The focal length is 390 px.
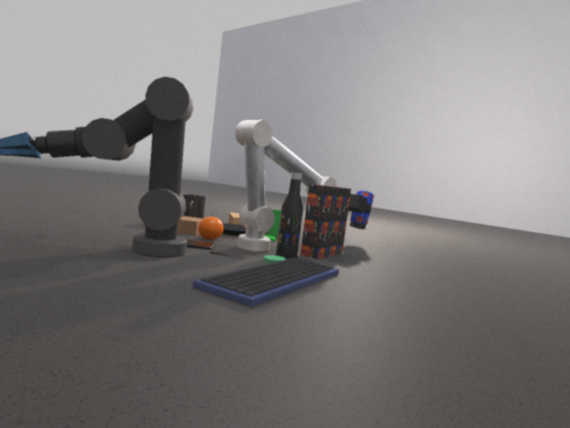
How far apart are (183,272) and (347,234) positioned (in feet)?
3.465

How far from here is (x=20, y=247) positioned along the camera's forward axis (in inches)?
32.84

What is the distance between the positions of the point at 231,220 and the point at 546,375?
1151 mm

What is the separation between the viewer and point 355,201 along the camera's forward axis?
1357mm

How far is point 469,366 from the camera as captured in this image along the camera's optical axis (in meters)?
0.509

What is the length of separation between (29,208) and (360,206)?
1.163 meters

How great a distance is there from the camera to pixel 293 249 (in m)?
1.052

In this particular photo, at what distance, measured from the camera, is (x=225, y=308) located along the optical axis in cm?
61.4

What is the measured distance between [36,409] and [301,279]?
1.739 ft

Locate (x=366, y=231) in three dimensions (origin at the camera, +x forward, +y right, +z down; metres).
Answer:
(1.969, 0.409, 0.087)

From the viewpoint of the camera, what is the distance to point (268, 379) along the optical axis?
1.366 feet

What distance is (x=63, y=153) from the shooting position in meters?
0.911

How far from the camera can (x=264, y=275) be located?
30.79 inches

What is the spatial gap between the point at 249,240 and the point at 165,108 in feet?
1.352

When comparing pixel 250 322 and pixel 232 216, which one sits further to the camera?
pixel 232 216

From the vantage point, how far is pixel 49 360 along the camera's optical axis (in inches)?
15.77

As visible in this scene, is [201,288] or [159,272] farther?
[159,272]

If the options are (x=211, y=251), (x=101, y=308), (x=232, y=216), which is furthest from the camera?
(x=232, y=216)

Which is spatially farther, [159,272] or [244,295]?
[159,272]

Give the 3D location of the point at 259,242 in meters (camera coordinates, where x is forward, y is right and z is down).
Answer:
(1.092, -0.071, 0.080)

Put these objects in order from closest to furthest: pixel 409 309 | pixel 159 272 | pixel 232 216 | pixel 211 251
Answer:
pixel 409 309 → pixel 159 272 → pixel 211 251 → pixel 232 216

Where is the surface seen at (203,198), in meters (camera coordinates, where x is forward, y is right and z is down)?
(1.420, -0.295, -0.056)

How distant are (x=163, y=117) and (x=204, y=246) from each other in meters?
0.351
